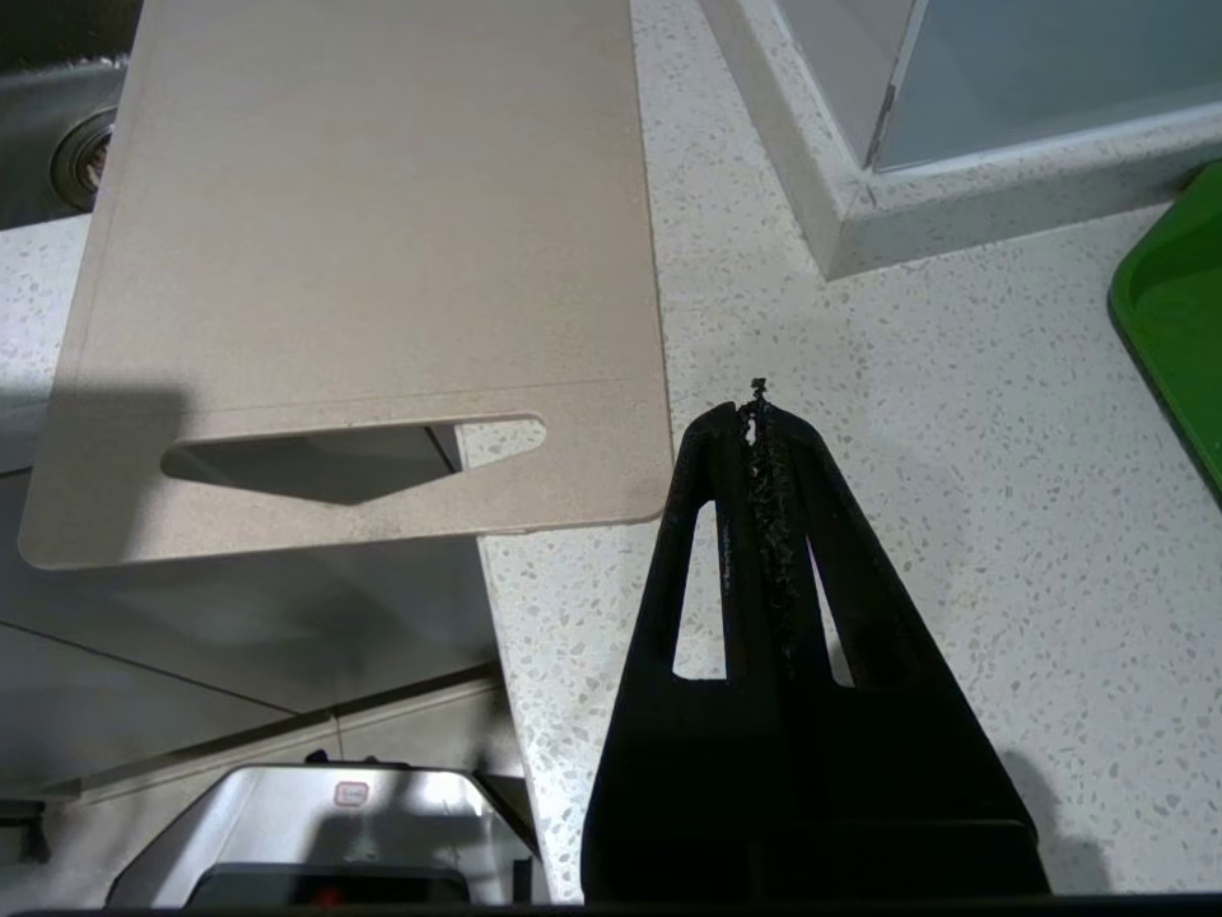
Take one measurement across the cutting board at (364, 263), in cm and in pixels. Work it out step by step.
Actual size ≈ 24.1 cm
Edges: (77, 288), (651, 239)
Apparent size = √((651 - 77)² + (288 - 239)²) = 576 px
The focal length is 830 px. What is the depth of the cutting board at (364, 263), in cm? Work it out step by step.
Depth = focal length × actual size / apparent size = 830 × 24.1 / 576 = 34.7 cm
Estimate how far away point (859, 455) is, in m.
0.331
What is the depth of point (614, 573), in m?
0.306
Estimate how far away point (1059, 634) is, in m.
0.302
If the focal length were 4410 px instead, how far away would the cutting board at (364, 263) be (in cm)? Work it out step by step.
Depth = focal length × actual size / apparent size = 4410 × 24.1 / 576 = 184.5 cm
